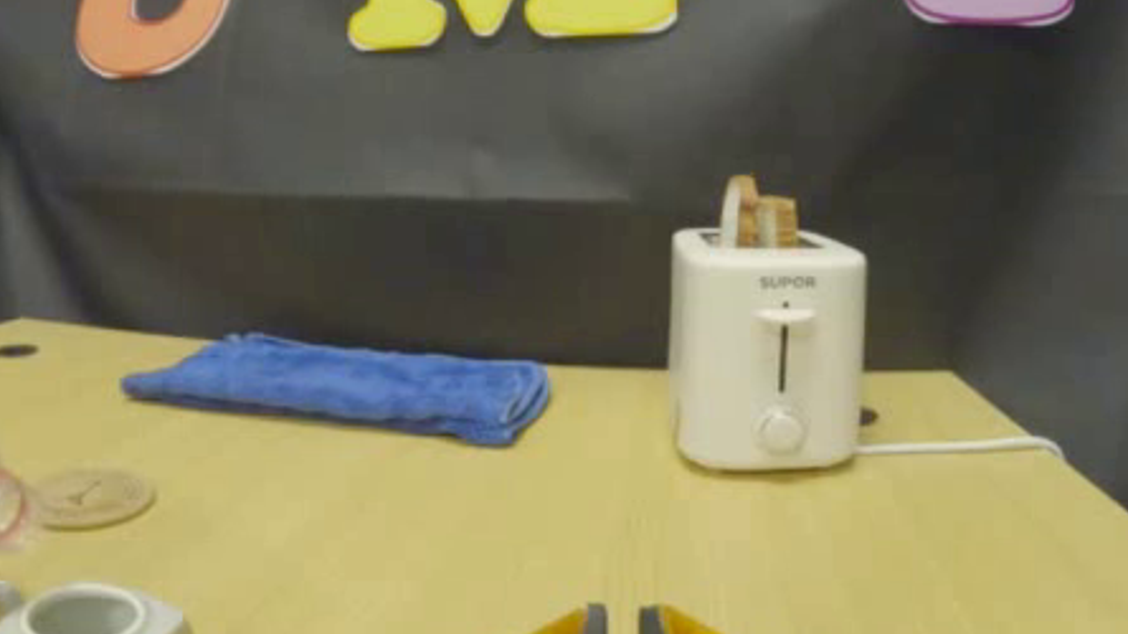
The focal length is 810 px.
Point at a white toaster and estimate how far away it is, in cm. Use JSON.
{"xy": [769, 303], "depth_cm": 50.3}
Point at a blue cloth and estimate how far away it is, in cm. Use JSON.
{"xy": [396, 391], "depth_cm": 62.1}
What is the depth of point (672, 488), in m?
0.496
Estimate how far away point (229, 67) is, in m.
0.827
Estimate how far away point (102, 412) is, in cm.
55.6
